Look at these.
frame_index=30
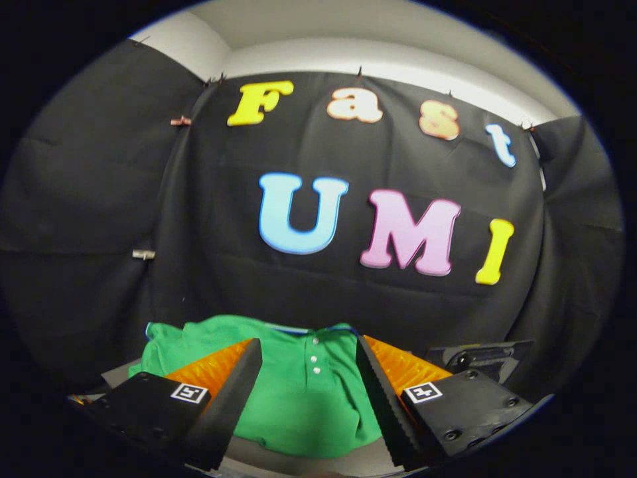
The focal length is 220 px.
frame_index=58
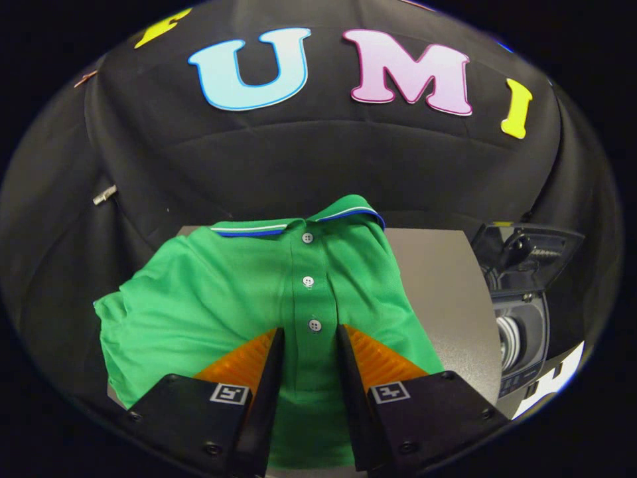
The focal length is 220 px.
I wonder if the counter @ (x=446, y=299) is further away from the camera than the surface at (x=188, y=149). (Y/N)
N
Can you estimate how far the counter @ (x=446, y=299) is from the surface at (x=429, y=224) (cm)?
74.2 centimetres
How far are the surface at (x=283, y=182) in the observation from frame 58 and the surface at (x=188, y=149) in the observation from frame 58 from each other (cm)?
35.5 centimetres
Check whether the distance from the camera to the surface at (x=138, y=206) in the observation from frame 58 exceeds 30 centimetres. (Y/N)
Y
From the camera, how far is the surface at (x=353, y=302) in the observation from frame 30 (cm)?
81.0 centimetres
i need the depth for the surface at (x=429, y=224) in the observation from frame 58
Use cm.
82.3 centimetres
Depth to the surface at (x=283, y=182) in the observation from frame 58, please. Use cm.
69.3 centimetres
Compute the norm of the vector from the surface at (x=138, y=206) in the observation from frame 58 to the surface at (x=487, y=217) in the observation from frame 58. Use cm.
150.2 centimetres
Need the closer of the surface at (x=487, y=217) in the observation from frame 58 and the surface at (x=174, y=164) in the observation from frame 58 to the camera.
the surface at (x=174, y=164) in the observation from frame 58
